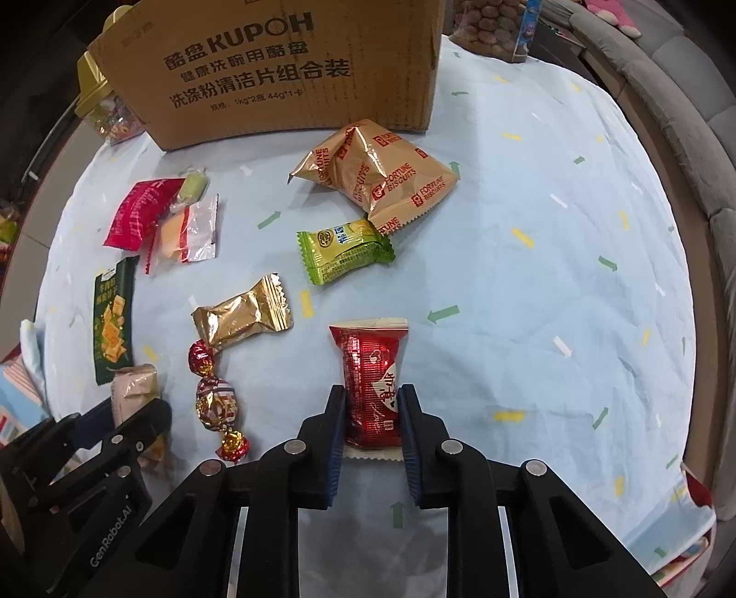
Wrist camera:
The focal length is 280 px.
does point (265, 357) sit further than 8.2 in away from the lens -> no
Estimate the real-world distance between point (170, 228) and point (350, 175). (in inches) -> 5.0 in
Please report the distance between the lens and point (234, 261). (in inches) -> 5.9 in
Tell me the distance between the camera and point (170, 228). (in inches) -> 5.8 in
Point (363, 192) — depth (inches)? -> 4.9 in
what depth is point (439, 168) at
(in inches) -> 5.3 in
Depth estimate for point (352, 215), please. (in inches) -> 5.9 in
What's the depth to point (350, 175) (inches)? -> 5.0 in
